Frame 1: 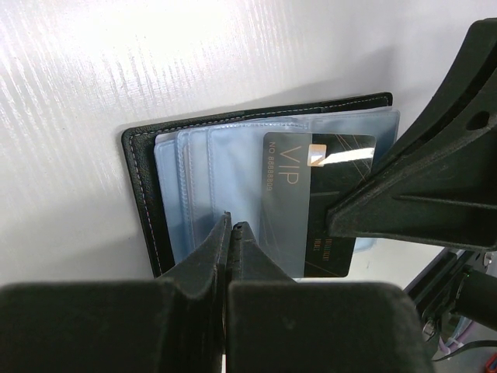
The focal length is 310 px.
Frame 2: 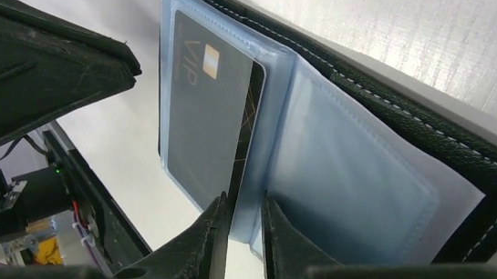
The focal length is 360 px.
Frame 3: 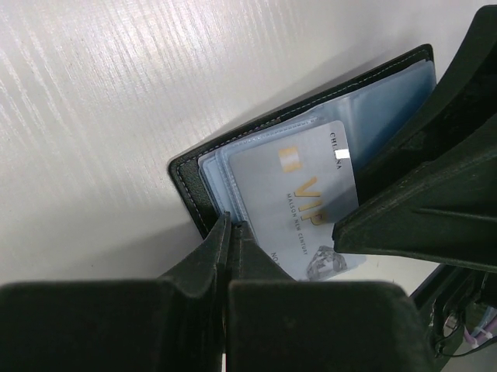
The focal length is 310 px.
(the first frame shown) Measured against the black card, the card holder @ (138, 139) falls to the left in the image.
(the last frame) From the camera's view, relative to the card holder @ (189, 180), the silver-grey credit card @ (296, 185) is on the right.
